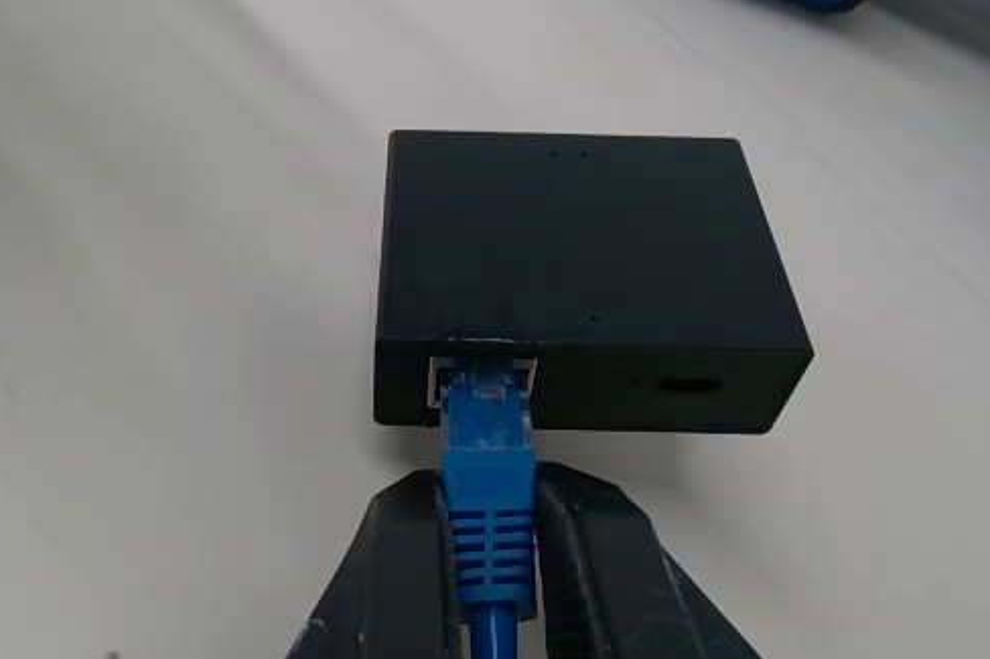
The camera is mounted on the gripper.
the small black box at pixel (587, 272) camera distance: 10.8 centimeters
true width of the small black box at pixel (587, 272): 5.6 centimeters
